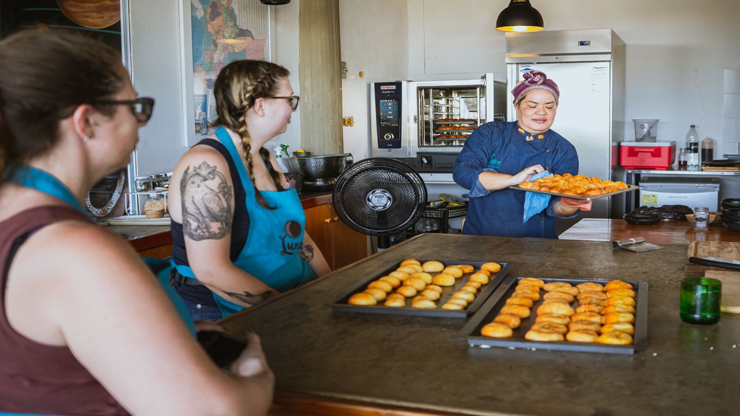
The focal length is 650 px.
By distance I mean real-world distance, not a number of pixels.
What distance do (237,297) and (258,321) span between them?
0.31 metres

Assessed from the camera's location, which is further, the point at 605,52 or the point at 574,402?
the point at 605,52

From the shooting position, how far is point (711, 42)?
6.83 meters

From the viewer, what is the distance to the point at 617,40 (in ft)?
21.1

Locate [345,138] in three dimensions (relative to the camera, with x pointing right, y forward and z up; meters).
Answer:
(-0.25, 6.55, 0.70)

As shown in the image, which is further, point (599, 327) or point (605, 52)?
point (605, 52)

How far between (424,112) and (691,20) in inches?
119

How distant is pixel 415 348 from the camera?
1.50m

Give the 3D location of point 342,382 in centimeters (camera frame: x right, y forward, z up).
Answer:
(-5, 129, -35)

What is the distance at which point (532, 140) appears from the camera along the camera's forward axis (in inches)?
133

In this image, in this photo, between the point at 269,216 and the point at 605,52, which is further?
the point at 605,52

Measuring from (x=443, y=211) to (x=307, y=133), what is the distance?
1400 millimetres

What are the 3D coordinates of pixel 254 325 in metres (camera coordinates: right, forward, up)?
(-0.30, 1.69, -0.31)

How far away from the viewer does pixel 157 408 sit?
3.04 feet

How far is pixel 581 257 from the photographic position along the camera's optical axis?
98.2 inches

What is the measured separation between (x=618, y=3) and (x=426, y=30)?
2145 mm

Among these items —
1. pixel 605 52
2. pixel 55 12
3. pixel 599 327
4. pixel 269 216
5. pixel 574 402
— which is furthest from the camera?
pixel 605 52

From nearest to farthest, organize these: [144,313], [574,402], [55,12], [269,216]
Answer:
[144,313] → [574,402] → [269,216] → [55,12]

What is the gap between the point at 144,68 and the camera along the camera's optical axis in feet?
12.6

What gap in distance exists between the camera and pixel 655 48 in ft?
22.9

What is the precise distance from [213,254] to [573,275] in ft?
3.89

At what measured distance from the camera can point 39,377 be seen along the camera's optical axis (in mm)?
975

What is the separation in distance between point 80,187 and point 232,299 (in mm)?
1036
